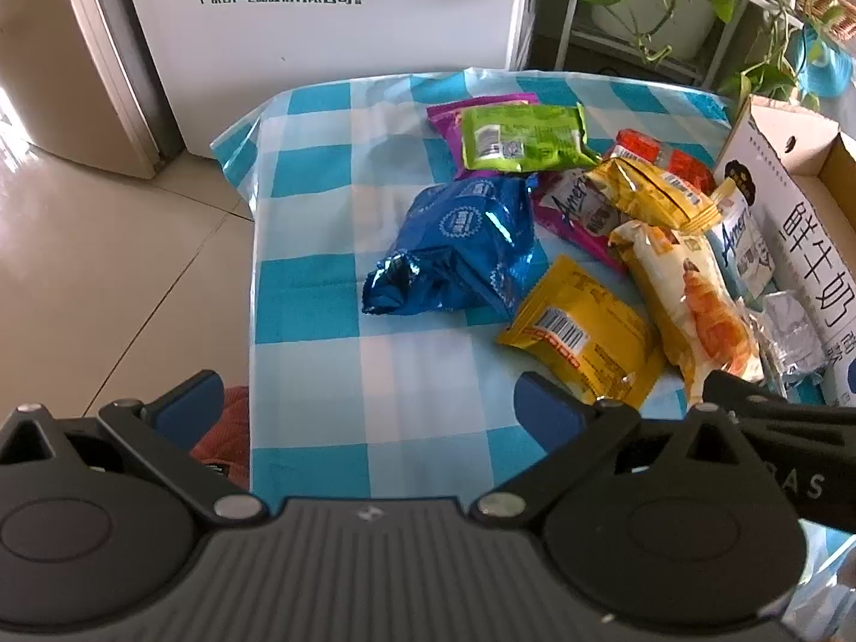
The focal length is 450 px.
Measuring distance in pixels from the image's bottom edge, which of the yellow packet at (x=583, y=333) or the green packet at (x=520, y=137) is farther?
the green packet
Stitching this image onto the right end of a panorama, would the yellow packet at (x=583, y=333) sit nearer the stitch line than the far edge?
no
